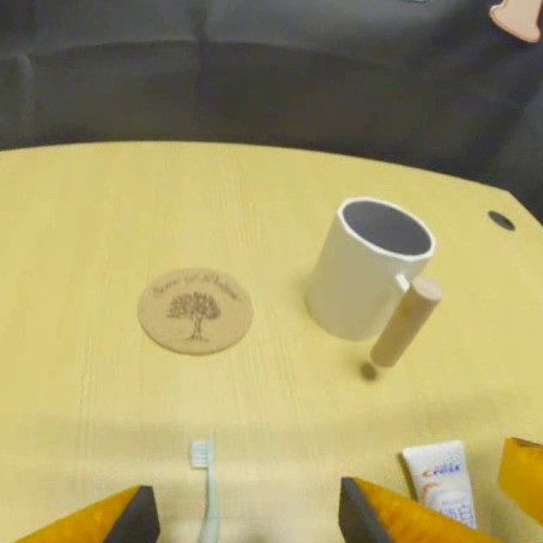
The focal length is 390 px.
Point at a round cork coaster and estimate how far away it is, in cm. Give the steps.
Position in the image: (192, 311)
Opposite edges: (138, 311), (251, 311)
Apparent span = 251 − 138 = 113 px
Real span ≈ 9.4 cm
Distance = focal length × real span / apparent span = 390 × 9.4 / 113 = 32.4 cm
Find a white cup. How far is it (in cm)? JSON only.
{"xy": [352, 257], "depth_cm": 27.0}
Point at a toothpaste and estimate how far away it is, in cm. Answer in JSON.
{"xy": [438, 465], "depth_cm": 23.6}
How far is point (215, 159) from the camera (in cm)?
54.8
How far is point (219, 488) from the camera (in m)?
0.22
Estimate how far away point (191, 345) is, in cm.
28.8
